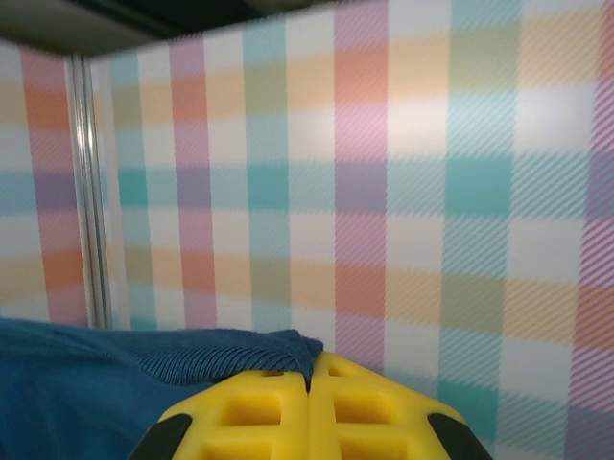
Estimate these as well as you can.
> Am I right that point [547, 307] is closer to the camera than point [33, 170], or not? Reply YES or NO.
YES
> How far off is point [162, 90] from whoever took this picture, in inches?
30.0
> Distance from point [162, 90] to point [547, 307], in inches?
30.7
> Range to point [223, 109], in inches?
27.9
